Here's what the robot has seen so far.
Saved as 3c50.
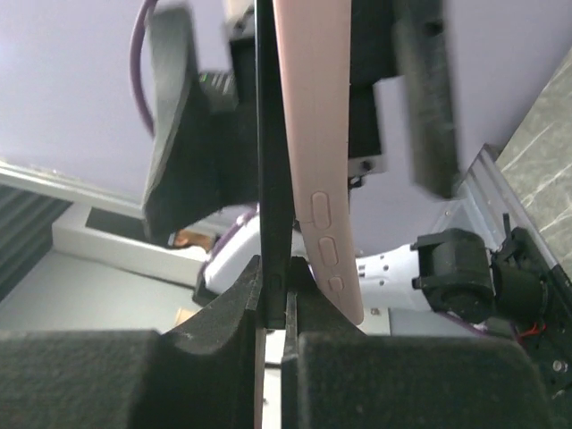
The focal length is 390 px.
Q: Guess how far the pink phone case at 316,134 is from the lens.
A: 95 millimetres
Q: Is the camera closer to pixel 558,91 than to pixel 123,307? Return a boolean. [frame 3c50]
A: True
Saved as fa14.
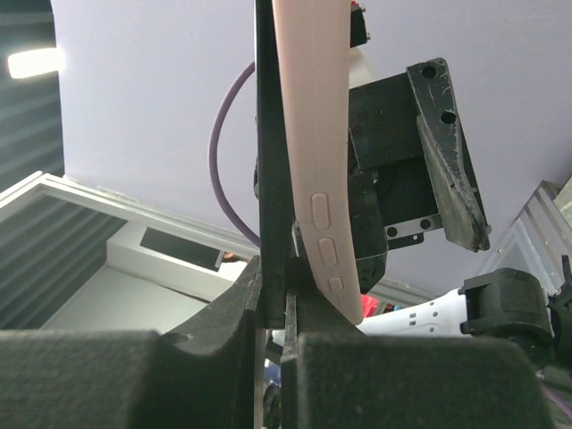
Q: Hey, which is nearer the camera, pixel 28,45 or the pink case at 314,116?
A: The pink case at 314,116
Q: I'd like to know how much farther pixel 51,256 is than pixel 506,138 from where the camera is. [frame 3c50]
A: 2765 millimetres
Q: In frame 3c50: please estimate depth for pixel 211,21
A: 563 millimetres
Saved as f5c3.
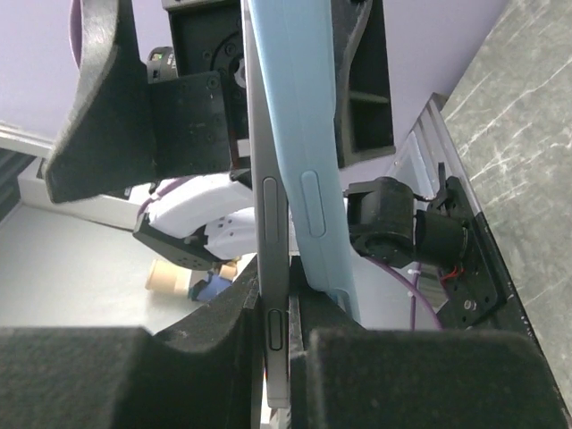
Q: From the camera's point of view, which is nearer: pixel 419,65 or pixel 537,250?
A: Pixel 537,250
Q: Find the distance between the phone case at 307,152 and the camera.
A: 80 millimetres
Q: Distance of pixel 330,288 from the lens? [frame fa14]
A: 105 millimetres
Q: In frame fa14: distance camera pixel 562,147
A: 577 millimetres
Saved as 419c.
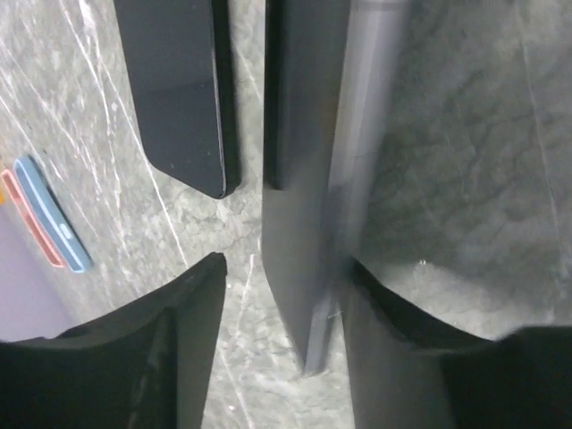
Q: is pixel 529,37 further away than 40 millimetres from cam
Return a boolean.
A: True
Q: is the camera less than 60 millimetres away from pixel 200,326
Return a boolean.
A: False
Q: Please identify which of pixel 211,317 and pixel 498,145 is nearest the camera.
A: Pixel 498,145
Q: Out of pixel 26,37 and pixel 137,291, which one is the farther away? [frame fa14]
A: Pixel 137,291
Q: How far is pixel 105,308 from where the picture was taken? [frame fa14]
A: 3271 millimetres
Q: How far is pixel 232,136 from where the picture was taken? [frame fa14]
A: 692 millimetres
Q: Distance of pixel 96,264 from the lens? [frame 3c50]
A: 3456 millimetres
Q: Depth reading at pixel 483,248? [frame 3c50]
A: 407 millimetres
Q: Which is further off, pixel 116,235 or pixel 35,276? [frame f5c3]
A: Pixel 116,235
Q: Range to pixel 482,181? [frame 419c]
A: 110 millimetres
